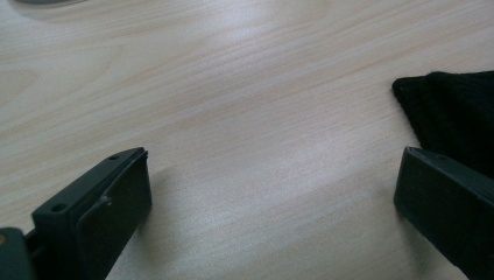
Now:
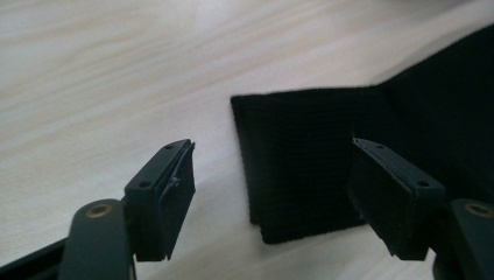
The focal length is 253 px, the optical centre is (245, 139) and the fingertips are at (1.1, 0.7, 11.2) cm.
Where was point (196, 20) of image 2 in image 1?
[329, 6]
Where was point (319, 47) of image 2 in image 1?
[486, 29]
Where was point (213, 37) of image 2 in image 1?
[354, 22]
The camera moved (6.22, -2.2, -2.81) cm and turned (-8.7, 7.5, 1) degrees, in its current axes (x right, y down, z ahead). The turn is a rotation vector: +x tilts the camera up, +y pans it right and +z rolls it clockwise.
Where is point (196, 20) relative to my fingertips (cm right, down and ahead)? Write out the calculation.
Match in image 1: (329, 6)
Lens distortion: small
With the camera's turn undone = (329, 6) rotated by (8.7, -7.5, -1) degrees = (297, -43)
Shift in x = 297 − 196 = 101 px
Pixels from centre = 297 − 245 = 52 px
Depth = (focal length × move right − pixels from centre × move ahead) ÷ shift = (253 × 6.22 − 52 × (-2.81)) ÷ 101 = (1573.66 − (-146.12)) ÷ 101 = 1719.78 ÷ 101 = 17.0 cm
Right of the camera = (x − centre x) × depth ÷ focal length = (196 − 245) × 17.0 ÷ 253 = -3.3 cm
Down from the camera = (y − centre y) × depth ÷ focal length = (20 − 139) × 17.0 ÷ 253 = -8.0 cm
From the fingertips = (right, down, depth) − fingertips = (-3.3, -8.0, 17.0) − (1.1, 0.7, 11.2) = (-4.4, -8.7, 5.8) cm
Would closing now pinch that exact spot? no
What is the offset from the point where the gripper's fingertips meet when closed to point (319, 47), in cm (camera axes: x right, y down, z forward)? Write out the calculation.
Match in image 1: (486, 29)
Lens distortion: small
With the camera's turn undone = (486, 29) rotated by (8.7, -7.5, -1) degrees = (443, -9)
Shift in x = 443 − 319 = 124 px
Pixels from centre = 443 − 245 = 198 px
Depth = (focal length × move right − pixels from centre × move ahead) ÷ shift = (253 × 6.22 − 198 × (-2.81)) ÷ 124 = (1573.66 − (-556.38)) ÷ 124 = 2130.04 ÷ 124 = 17.2 cm
Right of the camera = (x − centre x) × depth ÷ focal length = (319 − 245) × 17.2 ÷ 253 = 5.0 cm
Down from the camera = (y − centre y) × depth ÷ focal length = (47 − 139) × 17.2 ÷ 253 = -6.3 cm
From the fingertips = (right, down, depth) − fingertips = (5.0, -6.3, 17.2) − (1.1, 0.7, 11.2) = (3.9, -7.0, 6.0) cm
Would closing now pinch that exact spot? no
